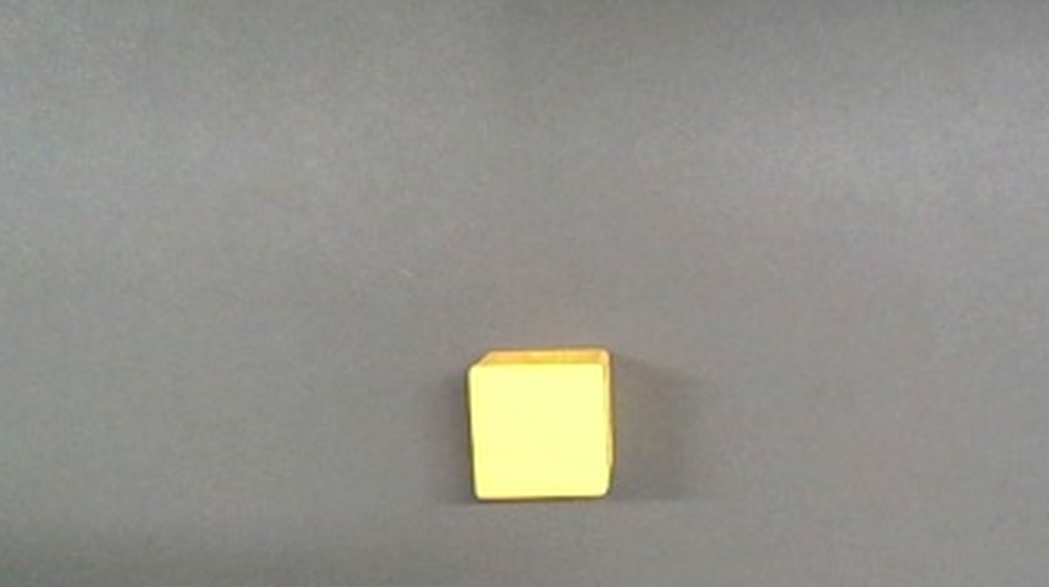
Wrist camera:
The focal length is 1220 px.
Would the small bright yellow cube block go between two walls 0.02 m apart?
a. No
b. Yes
a.
Can you tell how far the small bright yellow cube block is from the camera?
a. 0.250 m
b. 0.451 m
b.
